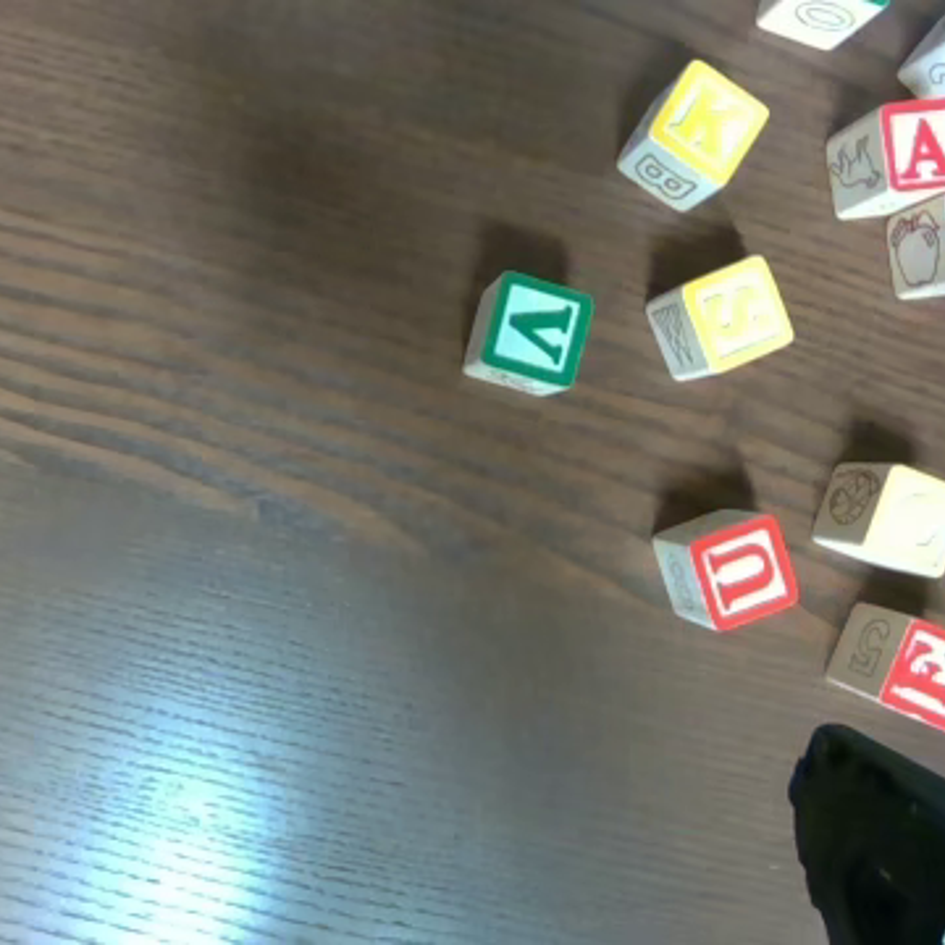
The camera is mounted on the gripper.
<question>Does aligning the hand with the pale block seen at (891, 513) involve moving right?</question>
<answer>yes</answer>
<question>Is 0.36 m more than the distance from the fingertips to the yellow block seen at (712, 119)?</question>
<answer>yes</answer>
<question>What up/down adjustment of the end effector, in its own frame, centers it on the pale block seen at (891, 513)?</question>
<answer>down 6 cm</answer>
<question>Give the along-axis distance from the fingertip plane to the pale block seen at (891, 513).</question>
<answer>17 cm</answer>
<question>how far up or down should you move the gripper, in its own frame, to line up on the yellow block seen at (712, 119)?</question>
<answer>up 6 cm</answer>
